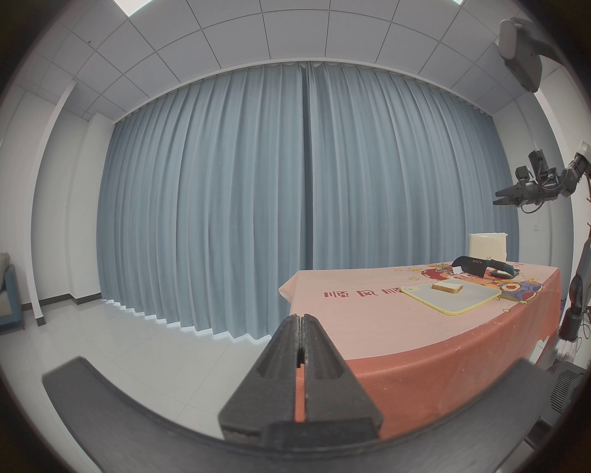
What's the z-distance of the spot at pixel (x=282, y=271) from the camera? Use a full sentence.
In this image, the depth of the spot at pixel (x=282, y=271) is roughly 120.0 centimeters.
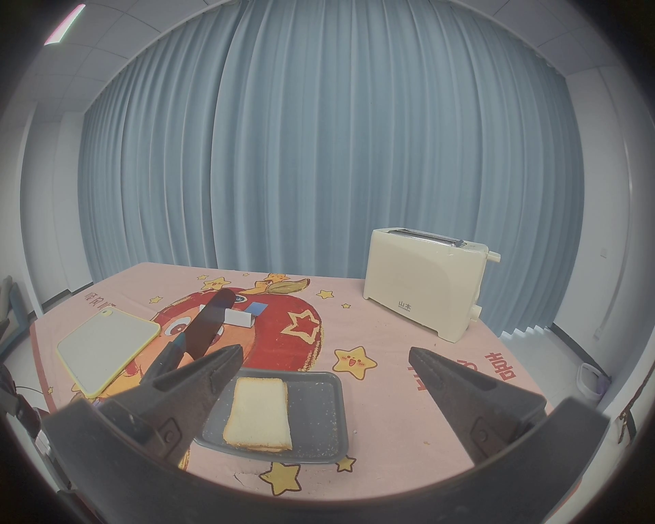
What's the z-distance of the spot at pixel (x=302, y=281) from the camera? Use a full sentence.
In this image, the depth of the spot at pixel (x=302, y=281) is roughly 47.8 centimeters.
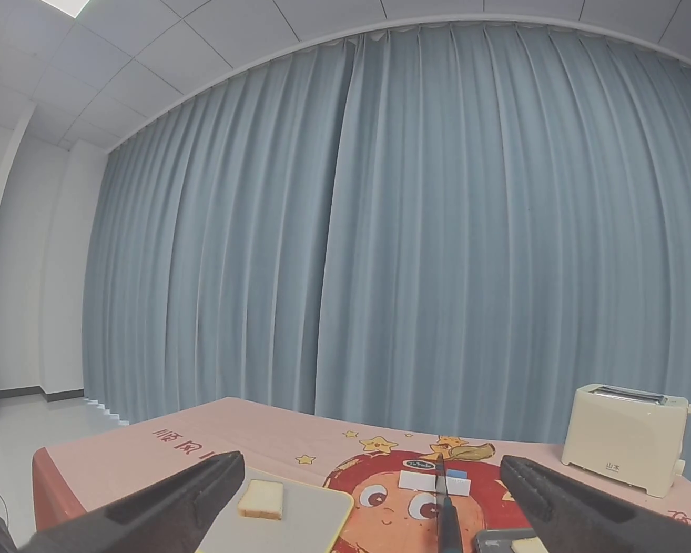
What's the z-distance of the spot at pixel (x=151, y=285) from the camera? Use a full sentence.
In this image, the depth of the spot at pixel (x=151, y=285) is roughly 181.2 centimeters.
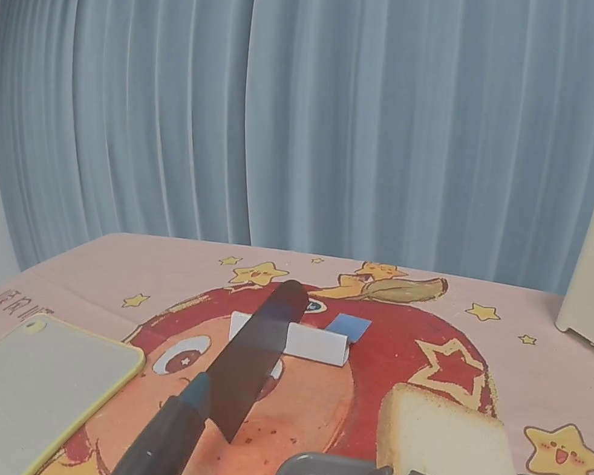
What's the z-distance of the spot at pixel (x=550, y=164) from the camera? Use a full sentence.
In this image, the depth of the spot at pixel (x=550, y=164) is roughly 66.2 centimeters.
